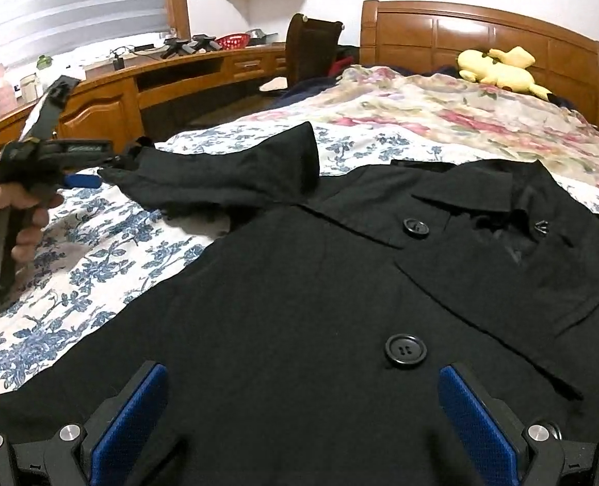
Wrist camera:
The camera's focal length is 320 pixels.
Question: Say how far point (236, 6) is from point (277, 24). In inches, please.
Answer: 13.0 inches.

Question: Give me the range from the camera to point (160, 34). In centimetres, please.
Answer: 140.9 centimetres.

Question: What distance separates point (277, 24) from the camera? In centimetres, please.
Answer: 168.8 centimetres.

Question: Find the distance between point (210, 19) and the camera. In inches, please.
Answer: 64.6 inches.

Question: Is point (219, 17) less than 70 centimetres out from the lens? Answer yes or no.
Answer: No.

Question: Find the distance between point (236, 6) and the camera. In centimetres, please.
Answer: 166.8 centimetres.

